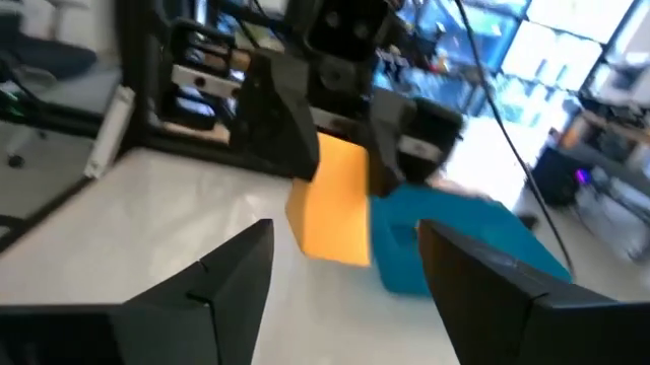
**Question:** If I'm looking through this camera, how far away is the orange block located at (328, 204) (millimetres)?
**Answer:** 125

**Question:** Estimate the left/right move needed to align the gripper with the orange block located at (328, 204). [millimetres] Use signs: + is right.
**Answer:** -8

